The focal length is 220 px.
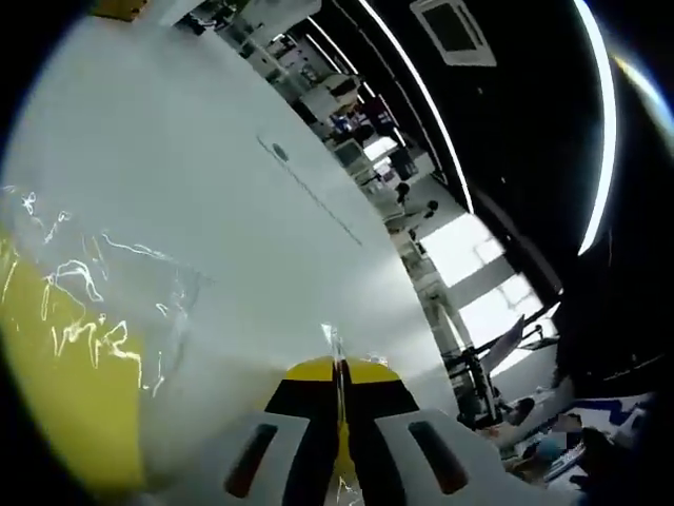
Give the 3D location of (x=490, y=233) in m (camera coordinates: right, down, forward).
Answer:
(3.650, -0.501, 4.597)

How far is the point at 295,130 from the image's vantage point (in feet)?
1.766

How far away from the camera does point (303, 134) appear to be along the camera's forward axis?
1.996 feet

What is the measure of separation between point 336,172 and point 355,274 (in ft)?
1.563

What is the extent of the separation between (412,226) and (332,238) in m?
3.514

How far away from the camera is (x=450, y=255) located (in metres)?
4.918

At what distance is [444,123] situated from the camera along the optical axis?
346.0cm

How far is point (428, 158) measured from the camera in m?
5.927

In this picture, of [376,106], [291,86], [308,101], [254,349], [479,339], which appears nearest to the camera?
[254,349]

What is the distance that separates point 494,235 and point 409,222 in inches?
109.61

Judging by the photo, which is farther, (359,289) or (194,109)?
(359,289)

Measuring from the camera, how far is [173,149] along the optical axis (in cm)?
12.7

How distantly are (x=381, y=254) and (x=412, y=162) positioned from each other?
129.91 inches

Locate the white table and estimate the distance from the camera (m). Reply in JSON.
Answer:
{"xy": [211, 158], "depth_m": 0.168}

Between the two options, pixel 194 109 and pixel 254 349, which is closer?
pixel 254 349

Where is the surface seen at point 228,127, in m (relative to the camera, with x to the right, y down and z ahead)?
(-0.144, -0.161, 0.223)

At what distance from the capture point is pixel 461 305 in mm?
4187

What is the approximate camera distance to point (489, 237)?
4569 mm
